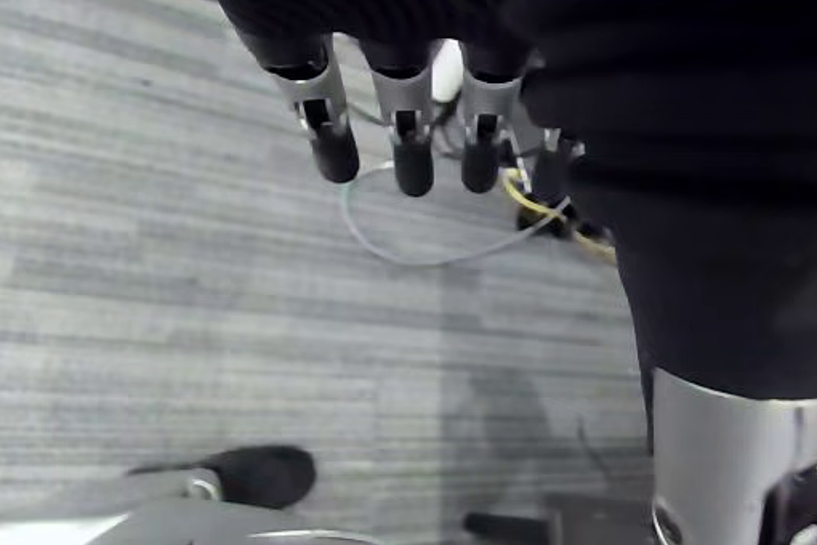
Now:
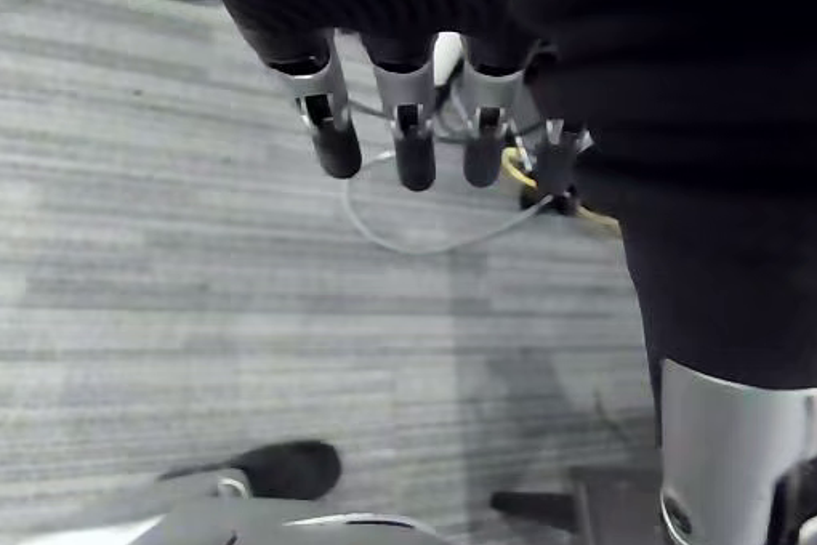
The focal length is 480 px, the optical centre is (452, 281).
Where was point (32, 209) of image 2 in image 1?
[28, 189]
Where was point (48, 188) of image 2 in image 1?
[46, 170]
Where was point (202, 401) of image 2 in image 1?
[181, 397]
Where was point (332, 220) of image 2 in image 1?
[329, 225]
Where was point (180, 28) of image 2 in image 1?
[194, 23]
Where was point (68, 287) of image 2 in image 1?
[55, 271]
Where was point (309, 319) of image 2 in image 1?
[298, 323]
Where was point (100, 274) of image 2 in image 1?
[89, 261]
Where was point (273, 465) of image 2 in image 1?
[246, 469]
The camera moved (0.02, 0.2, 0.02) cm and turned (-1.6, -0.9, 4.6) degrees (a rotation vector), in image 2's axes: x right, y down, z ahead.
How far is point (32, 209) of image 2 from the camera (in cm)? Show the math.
In image 1: (28, 189)
Lens distortion: small
With the camera's turn undone = (28, 189) rotated by (1.6, 0.9, -4.6) degrees = (33, 210)
Shift in x = 33 − 32 = 1 px, too small to triangulate
Estimated depth ≈ 52.7 cm
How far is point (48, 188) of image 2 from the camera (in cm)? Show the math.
In image 1: (46, 170)
Lens distortion: small
With the camera's turn undone = (46, 170) rotated by (1.6, 0.9, -4.6) degrees = (48, 190)
Shift in y = 190 − 188 = 2 px, too small to triangulate
Estimated depth ≈ 53.9 cm
